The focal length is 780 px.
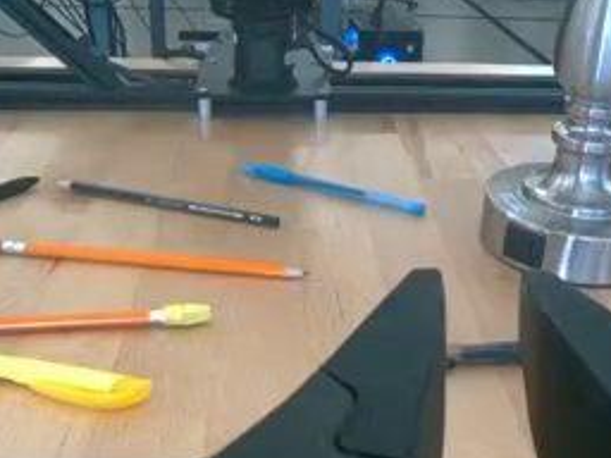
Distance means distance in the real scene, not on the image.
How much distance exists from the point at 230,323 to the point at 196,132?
11.51 inches

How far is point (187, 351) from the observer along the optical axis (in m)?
0.390

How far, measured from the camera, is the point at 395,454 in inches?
2.39

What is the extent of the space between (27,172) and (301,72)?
269 mm

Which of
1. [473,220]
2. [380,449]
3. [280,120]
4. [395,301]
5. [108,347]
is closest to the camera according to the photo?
[380,449]

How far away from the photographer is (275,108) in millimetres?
719

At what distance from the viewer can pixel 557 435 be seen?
0.297 ft

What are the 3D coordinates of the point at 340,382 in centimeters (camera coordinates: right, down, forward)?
(0.3, 1.4, 7.2)

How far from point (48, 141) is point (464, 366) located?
1.365 ft

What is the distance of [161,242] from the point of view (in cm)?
49.4

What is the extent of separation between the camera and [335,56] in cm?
71.8

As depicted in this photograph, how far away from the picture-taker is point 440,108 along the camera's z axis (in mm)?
737

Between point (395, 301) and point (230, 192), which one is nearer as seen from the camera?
point (395, 301)

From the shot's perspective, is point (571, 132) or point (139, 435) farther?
point (571, 132)

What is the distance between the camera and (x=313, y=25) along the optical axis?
2.327 feet

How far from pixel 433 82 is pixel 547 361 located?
702 mm

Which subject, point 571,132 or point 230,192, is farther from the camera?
point 230,192

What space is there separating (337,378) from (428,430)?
0.038ft

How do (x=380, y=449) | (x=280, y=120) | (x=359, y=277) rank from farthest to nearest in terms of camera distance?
(x=280, y=120)
(x=359, y=277)
(x=380, y=449)

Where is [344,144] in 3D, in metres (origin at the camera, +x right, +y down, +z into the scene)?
(0.035, -0.071, 0.650)

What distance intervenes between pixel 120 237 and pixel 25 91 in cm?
28.9

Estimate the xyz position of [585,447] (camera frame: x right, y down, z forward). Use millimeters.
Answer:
(30, 24, 81)

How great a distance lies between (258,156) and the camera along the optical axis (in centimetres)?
62.6
